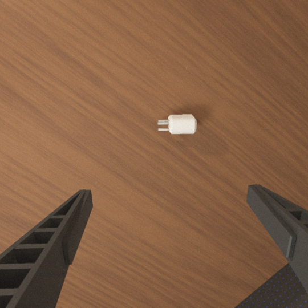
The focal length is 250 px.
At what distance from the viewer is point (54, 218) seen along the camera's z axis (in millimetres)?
98

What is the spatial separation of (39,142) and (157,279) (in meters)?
0.330

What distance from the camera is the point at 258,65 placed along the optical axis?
353 mm

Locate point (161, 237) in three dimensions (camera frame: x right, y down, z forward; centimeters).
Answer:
(1.4, 14.9, 44.8)

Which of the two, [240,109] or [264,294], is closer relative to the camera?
[240,109]

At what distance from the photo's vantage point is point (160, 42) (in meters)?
0.339

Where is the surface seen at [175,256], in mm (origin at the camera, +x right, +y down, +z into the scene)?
(41, 190, 464)

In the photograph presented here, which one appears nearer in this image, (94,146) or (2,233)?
(94,146)

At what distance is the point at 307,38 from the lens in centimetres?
34.3

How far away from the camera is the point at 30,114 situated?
36.7cm

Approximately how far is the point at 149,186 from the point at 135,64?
0.622ft

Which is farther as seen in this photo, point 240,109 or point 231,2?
point 240,109

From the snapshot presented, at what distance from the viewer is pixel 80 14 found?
32.5 cm

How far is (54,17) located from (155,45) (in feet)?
0.448

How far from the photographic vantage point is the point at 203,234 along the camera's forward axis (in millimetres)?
448

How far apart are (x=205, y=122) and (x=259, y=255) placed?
0.911 ft

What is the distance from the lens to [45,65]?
34.5 centimetres
